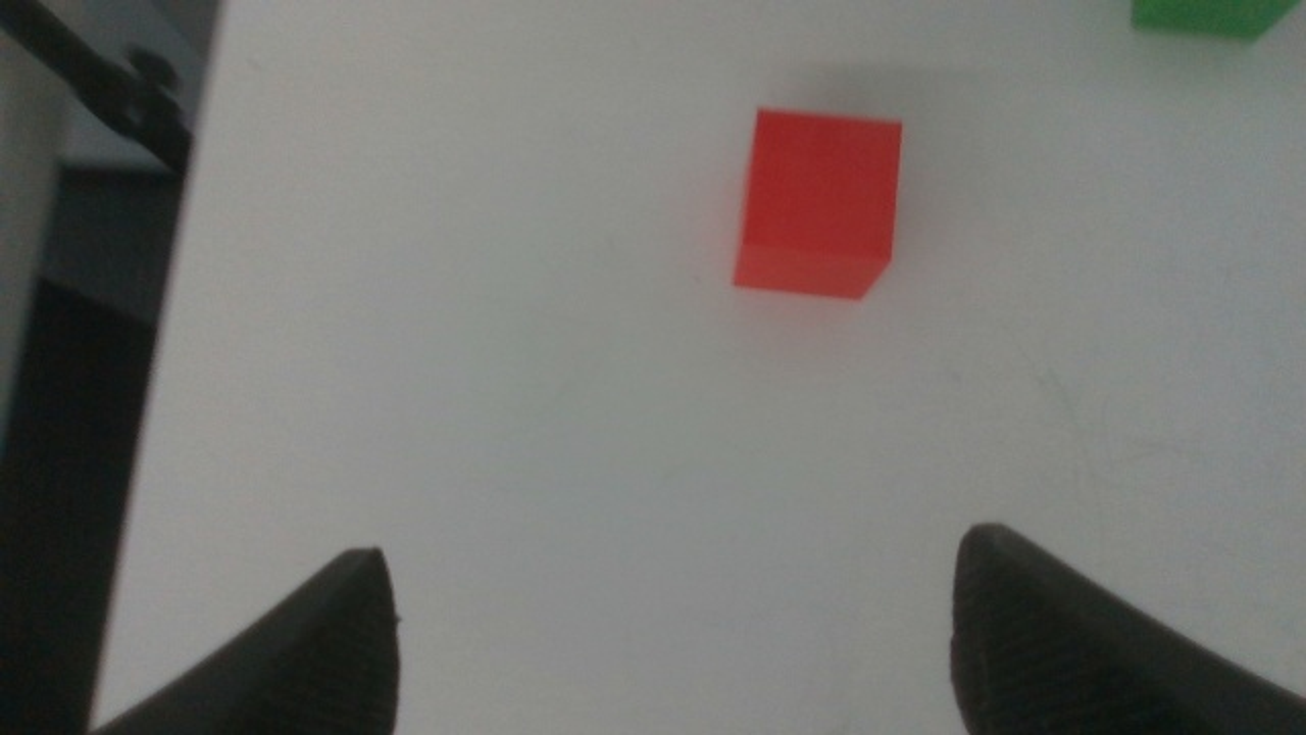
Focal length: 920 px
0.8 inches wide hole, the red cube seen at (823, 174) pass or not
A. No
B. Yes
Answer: A
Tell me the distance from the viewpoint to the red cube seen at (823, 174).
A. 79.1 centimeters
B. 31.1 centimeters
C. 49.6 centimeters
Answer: B
